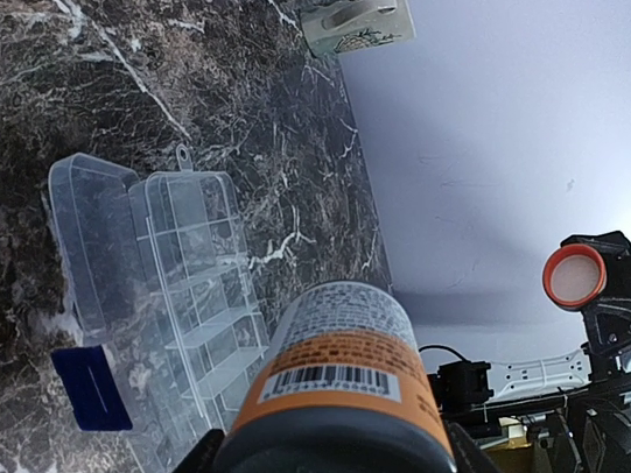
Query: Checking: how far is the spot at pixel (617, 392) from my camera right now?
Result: 738 millimeters
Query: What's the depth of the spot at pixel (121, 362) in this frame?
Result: 142 millimeters
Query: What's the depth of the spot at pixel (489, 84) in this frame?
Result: 668 millimeters
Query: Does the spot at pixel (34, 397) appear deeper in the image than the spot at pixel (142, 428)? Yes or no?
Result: no
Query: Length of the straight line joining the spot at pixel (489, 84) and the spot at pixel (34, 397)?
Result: 781 millimeters
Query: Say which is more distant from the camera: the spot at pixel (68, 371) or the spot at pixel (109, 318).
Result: the spot at pixel (109, 318)
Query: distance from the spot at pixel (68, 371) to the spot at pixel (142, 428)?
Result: 67 millimeters
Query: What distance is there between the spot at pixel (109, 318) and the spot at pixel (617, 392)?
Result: 1076 millimeters
